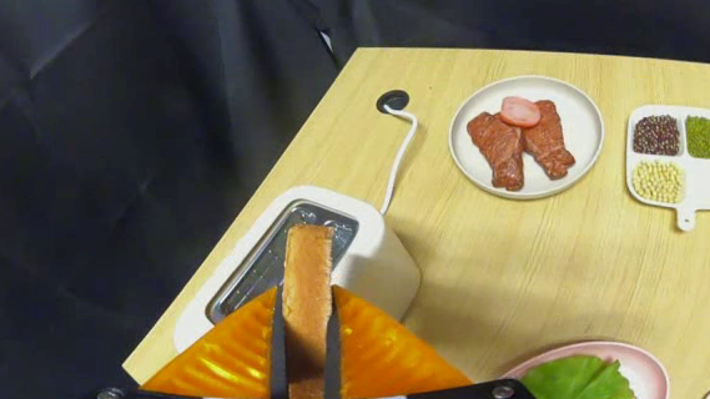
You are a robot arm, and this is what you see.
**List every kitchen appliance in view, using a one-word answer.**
Toaster

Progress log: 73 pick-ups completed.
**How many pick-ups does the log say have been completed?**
73 pick-ups

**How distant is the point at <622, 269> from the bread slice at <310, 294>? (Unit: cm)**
My estimate is 37.4 cm.

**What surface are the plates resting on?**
A light wooden table

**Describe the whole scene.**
A gripper with orange fingers holds a slice of bread over a white toaster on a light wooden table. Nearby are a white plate with brown pieces of meat and a pink slice, a divided white tray of beans or grains, and a pink plate with green leaves. Dark fabric surrounds the table.

